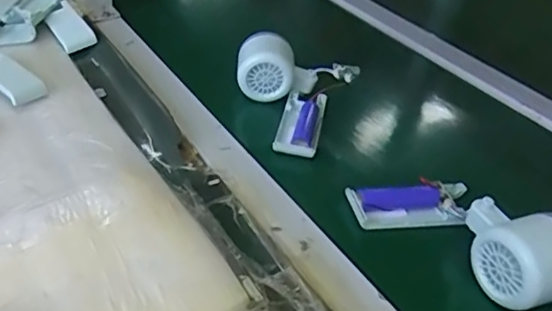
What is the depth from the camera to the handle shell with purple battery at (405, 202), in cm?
45.9
